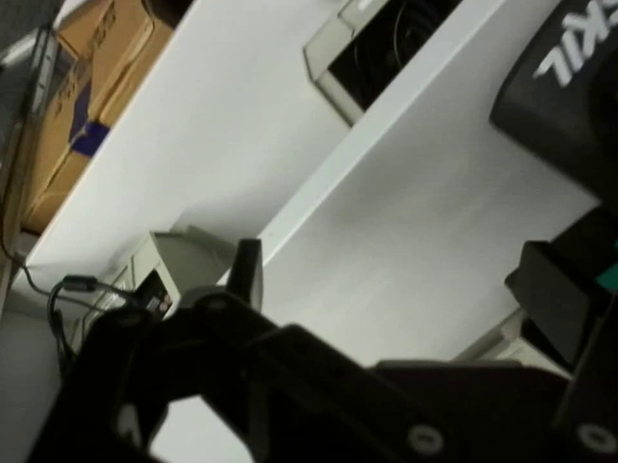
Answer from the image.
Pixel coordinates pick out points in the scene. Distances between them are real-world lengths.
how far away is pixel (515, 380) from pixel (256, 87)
19.5 in
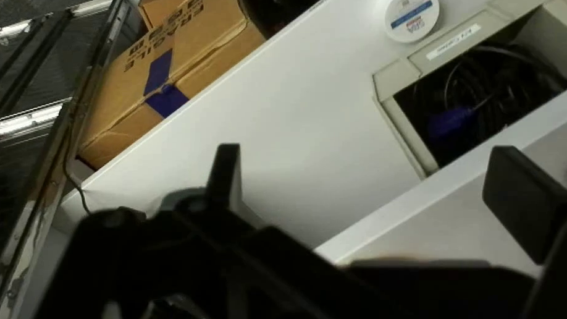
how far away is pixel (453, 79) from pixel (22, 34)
45.8 in
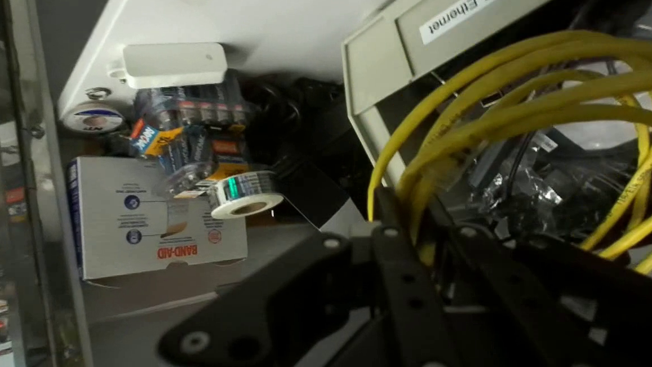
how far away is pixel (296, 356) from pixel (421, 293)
1.5 in
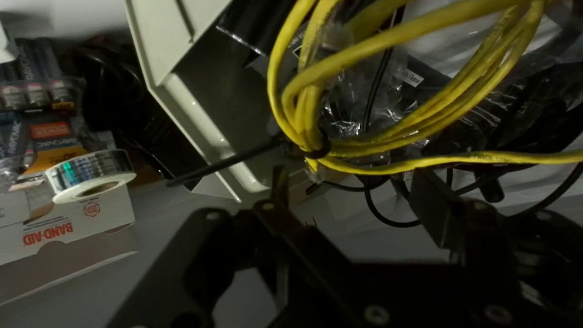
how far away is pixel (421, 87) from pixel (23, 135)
11.8 in
